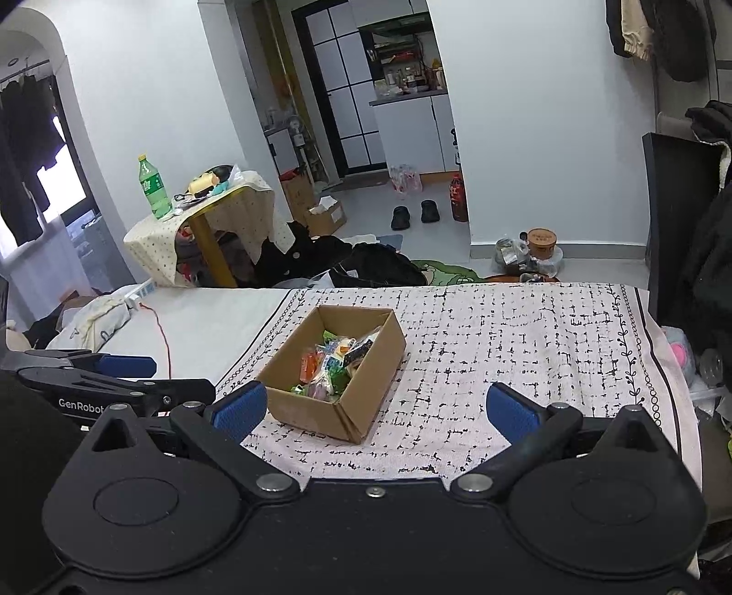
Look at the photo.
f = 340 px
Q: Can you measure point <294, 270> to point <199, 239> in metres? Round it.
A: 0.6
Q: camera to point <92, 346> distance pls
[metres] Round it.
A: 0.9
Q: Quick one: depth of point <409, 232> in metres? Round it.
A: 2.0
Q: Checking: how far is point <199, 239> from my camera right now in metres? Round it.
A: 1.2
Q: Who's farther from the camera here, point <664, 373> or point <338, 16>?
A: point <338, 16>
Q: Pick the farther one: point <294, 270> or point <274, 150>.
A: point <274, 150>
